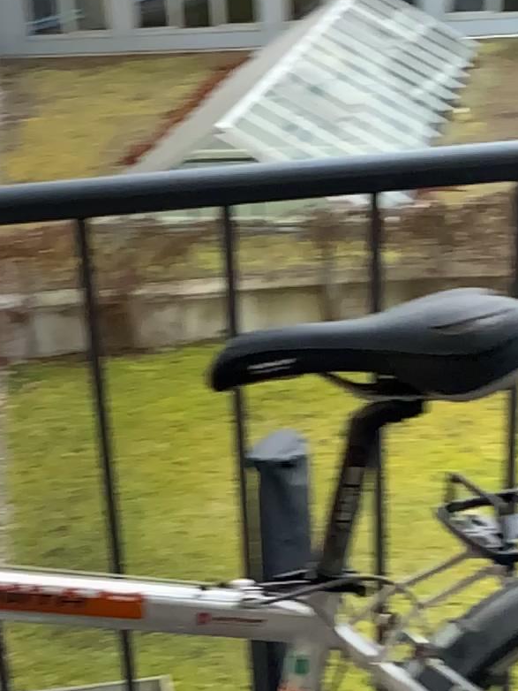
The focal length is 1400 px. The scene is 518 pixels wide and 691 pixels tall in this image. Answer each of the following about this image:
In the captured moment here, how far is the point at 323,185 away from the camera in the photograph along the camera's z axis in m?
1.21

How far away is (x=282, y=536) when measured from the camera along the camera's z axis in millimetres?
1236

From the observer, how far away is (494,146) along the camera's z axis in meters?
1.26

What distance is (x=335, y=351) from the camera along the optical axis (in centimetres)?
112

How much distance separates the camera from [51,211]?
4.08 ft
